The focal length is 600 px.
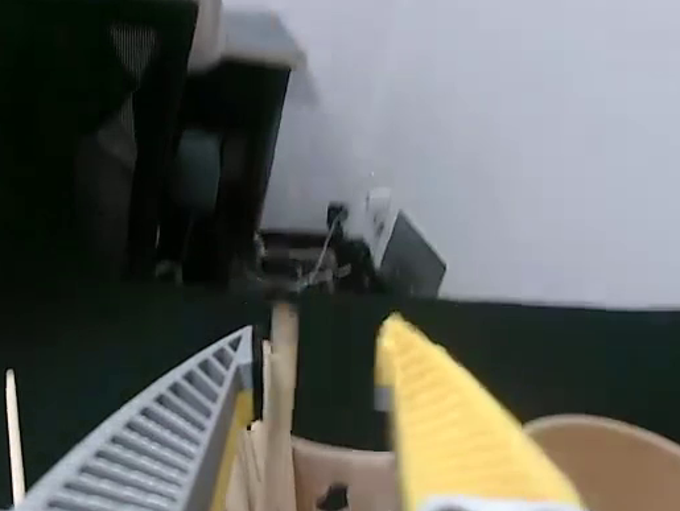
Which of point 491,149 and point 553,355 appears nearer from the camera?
point 553,355

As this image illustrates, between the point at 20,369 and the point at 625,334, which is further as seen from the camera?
the point at 625,334

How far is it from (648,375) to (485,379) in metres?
0.165

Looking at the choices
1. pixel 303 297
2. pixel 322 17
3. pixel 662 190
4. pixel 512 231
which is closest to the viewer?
pixel 303 297

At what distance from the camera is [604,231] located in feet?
3.003

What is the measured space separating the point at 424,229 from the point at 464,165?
190mm

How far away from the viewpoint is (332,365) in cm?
46.3

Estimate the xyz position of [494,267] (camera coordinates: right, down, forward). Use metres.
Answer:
(0.284, 0.021, 1.138)

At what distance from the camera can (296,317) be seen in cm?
49.9

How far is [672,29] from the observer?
81.7 centimetres

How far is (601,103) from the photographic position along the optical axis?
3.008ft

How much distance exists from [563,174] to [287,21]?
2.776ft

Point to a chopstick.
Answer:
(280,371)

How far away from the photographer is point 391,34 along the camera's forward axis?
1.486 meters

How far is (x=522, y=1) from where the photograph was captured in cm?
106.1

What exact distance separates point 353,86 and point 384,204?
328mm

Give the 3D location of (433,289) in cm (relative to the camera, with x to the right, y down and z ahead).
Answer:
(20.3, 7.4, 133.2)

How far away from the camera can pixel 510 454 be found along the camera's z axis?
0.091 m
